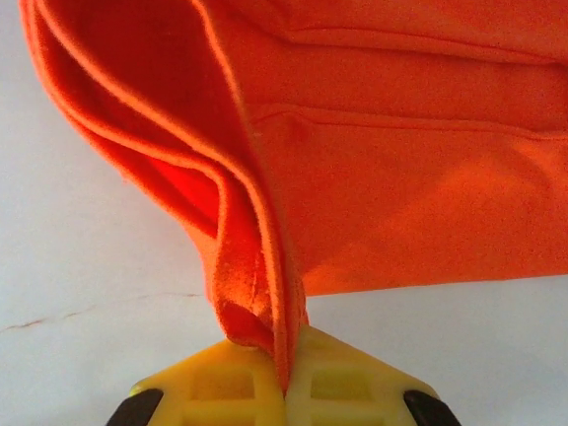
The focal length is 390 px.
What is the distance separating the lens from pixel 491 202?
0.23 meters

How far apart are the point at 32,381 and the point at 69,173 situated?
0.337 ft

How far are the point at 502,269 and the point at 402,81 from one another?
0.439 ft

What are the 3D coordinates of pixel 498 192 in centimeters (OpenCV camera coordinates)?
(12.6, -1.2, 22.8)

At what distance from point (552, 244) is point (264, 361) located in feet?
0.81

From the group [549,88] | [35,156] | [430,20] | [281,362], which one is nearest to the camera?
[281,362]

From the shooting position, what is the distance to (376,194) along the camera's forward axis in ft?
0.69

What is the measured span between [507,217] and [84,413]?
0.846ft

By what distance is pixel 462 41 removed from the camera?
20.9cm

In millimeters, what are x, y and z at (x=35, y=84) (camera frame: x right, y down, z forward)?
(-111, -57, 169)

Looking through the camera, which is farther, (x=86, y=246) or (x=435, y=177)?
(x=435, y=177)

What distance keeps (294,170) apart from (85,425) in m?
0.17

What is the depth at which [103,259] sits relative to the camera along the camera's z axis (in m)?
0.19

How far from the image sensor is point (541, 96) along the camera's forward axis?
0.23 m

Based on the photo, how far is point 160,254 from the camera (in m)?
0.19

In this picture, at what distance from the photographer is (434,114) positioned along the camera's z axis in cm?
21.7

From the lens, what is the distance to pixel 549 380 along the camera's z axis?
0.28 metres

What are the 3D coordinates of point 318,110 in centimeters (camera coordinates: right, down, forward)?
(1.7, -5.2, 19.6)

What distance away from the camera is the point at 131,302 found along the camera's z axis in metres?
0.19

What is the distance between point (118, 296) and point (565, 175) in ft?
0.88

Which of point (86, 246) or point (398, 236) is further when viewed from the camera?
point (398, 236)

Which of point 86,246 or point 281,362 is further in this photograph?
point 86,246

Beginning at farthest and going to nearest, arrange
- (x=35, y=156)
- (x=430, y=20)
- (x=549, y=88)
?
(x=549, y=88) > (x=430, y=20) > (x=35, y=156)
